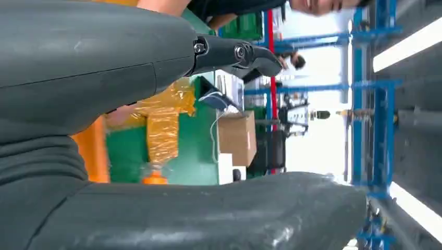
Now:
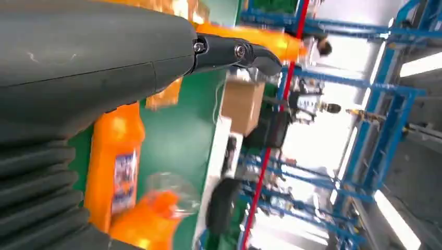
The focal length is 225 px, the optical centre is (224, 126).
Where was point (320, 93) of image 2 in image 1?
[306, 103]
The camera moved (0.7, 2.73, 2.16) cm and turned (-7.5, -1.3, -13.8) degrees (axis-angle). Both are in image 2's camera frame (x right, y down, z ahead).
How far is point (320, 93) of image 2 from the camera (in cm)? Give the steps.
Match in image 1: (306, 103)
Lens distortion: small
Without the rotation = (306, 103) rotated by (7.5, 1.3, 13.8) degrees = (320, 94)
Parallax in y = 94 - 93 = 1 px, too small to triangulate
Depth by eye ~ 302.2 cm
